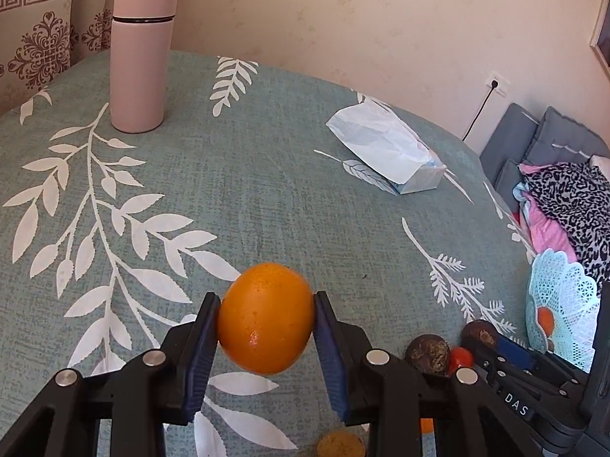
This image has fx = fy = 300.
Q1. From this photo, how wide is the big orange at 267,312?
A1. 3.5 cm

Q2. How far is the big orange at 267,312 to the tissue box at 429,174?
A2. 32.9 cm

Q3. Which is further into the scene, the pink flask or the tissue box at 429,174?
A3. the tissue box

